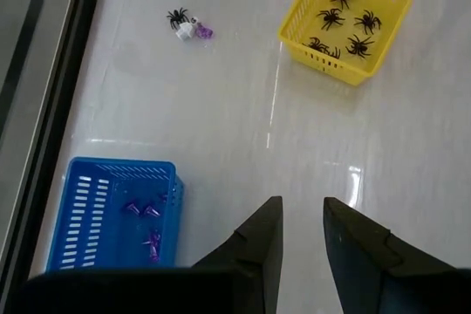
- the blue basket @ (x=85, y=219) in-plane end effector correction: Left: 216 mm, down: 106 mm
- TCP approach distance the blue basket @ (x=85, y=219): 161 mm
